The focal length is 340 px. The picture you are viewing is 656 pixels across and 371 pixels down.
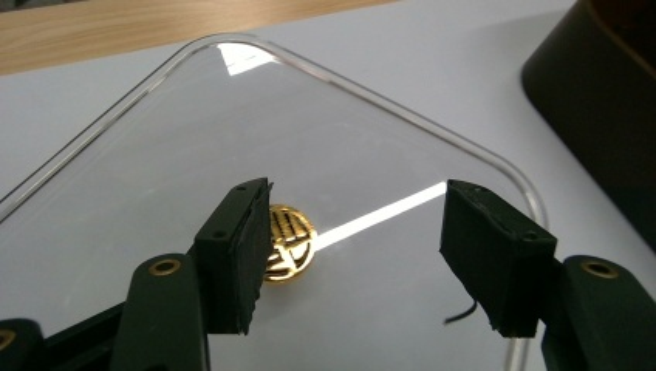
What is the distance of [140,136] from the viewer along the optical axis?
199mm

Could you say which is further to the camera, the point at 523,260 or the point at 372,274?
the point at 372,274

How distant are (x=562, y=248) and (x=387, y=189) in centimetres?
11.0

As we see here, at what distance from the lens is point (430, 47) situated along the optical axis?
268 mm

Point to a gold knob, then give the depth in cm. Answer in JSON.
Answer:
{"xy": [287, 245], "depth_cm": 16.5}

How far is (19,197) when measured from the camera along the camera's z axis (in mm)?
173

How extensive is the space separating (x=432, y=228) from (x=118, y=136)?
19.1 cm

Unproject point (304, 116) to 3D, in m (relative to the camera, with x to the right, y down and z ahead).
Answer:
(-0.016, -0.045, 0.220)

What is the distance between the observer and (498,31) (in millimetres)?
290

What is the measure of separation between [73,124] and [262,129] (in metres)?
0.110

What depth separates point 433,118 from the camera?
23.3 cm

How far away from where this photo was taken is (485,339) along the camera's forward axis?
0.169 m

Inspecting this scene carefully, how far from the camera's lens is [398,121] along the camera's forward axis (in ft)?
0.747

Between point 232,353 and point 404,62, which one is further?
point 404,62

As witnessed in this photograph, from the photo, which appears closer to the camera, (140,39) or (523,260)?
(523,260)

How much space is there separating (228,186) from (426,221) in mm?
116

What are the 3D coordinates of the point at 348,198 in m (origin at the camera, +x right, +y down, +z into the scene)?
(0.012, 0.007, 0.196)

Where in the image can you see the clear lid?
(232, 139)

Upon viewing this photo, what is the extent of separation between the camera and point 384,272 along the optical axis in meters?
0.178
